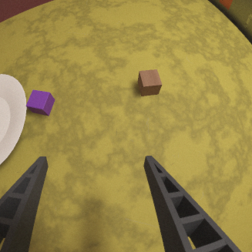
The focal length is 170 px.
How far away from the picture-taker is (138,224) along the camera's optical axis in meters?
0.190

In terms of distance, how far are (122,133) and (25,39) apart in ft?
0.966

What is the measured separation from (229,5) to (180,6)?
0.521 feet

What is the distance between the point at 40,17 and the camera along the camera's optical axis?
1.041 ft

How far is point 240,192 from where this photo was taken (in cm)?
20.5

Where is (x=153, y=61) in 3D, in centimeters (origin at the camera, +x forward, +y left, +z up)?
(27.2, -5.0, 10.8)

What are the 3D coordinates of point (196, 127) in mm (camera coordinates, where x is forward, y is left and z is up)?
(236, -103, -3)

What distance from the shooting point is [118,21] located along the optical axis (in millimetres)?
307

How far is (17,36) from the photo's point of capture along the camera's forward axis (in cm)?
29.4

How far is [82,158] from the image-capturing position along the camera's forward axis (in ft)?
0.703

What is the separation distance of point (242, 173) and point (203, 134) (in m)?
0.092

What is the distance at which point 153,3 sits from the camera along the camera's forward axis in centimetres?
33.9

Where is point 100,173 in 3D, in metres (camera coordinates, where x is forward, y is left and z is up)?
(0.209, 0.031, -0.060)

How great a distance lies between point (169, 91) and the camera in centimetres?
25.3

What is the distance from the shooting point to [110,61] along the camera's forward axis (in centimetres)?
26.8
